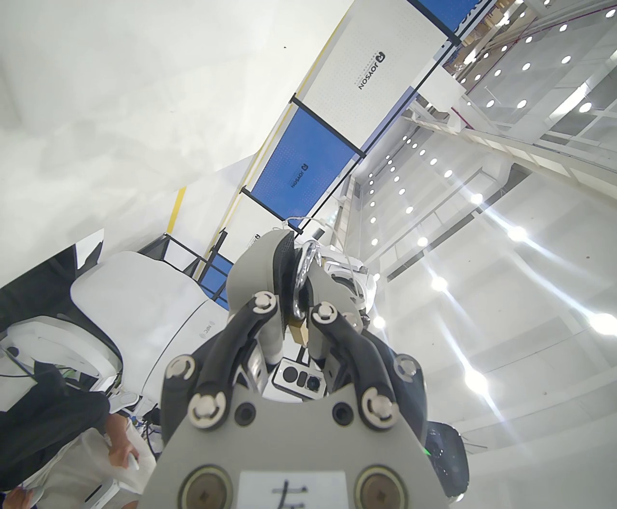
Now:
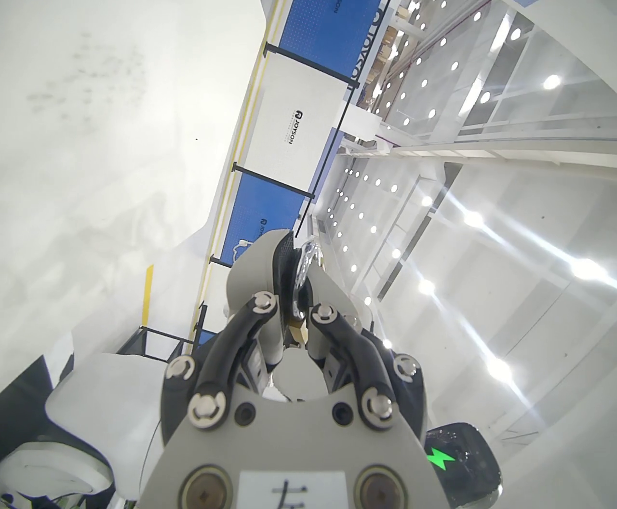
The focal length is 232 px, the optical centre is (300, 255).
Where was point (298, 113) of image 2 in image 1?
[380, 54]
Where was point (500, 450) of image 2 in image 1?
hidden
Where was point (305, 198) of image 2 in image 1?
[355, 156]
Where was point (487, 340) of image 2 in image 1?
[477, 352]
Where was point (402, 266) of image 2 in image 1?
[423, 256]
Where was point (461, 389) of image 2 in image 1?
[432, 384]
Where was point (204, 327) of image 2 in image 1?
[220, 251]
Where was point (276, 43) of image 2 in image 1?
out of view
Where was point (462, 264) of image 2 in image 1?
[484, 274]
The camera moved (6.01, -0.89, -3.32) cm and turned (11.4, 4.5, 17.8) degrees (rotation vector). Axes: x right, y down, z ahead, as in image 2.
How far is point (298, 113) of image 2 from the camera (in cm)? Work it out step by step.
Match in image 1: (380, 54)
Lens distortion: too large to triangulate
Estimated depth ≈ 290.2 cm
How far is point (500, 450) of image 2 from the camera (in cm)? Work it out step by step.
Match in image 1: hidden, so can't triangulate
Estimated depth ≈ 550.2 cm
